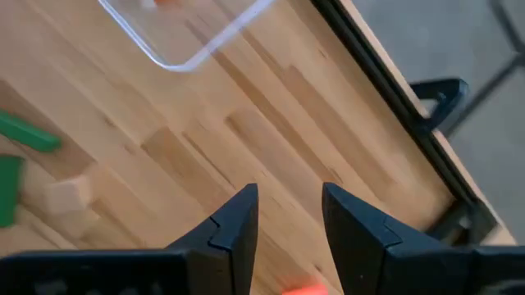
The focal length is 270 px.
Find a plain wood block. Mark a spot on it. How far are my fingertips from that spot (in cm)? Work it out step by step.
Where the fingertips would meet: pixel (293, 194), depth ≈ 10.9 cm
Plain wood block: pixel (68, 192), depth ≈ 29.6 cm
Forward = object depth − fingertip depth = 29.6 − 10.9 = 18.7 cm
Right of the fingertips ≈ -23.4 cm
Down from the fingertips ≈ 3.1 cm
Distance = √(forward² + right² + down²) = √(18.7² + (-23.4)² + 3.1²) = 30.1 cm
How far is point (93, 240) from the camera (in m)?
0.31
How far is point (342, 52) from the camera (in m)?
0.35
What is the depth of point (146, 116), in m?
0.31
